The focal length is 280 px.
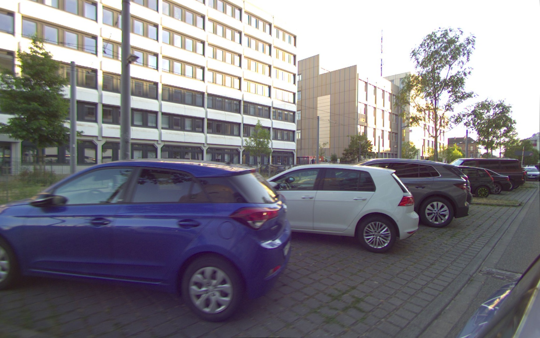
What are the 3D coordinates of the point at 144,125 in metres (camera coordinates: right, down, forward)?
(-13.39, -4.25, 30.79)

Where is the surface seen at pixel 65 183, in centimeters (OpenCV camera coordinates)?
(-218, 18, 304)

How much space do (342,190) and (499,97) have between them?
24214 mm

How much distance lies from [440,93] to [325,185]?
972cm

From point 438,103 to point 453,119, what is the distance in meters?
0.89

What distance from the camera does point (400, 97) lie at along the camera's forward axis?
12.8 m

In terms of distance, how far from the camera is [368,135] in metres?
60.7

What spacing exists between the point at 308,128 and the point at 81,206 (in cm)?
6531

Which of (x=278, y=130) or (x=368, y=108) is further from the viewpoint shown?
(x=368, y=108)

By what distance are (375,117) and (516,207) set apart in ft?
188

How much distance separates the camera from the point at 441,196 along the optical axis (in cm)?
677

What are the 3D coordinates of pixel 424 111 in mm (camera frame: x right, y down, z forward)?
(7457, -2452, 13162)

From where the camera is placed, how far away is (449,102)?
11.6m

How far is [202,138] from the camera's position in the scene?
3538 centimetres

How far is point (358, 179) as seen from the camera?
499 centimetres

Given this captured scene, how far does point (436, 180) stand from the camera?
22.4ft

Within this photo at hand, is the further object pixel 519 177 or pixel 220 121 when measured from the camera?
pixel 220 121

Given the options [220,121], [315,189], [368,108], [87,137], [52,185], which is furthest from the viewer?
[368,108]

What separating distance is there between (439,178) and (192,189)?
6.39m

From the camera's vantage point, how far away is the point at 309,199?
510 cm

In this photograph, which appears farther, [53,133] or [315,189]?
[53,133]

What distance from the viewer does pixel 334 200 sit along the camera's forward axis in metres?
4.98

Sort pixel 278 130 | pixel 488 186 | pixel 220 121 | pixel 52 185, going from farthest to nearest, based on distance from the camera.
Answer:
pixel 278 130 → pixel 220 121 → pixel 488 186 → pixel 52 185
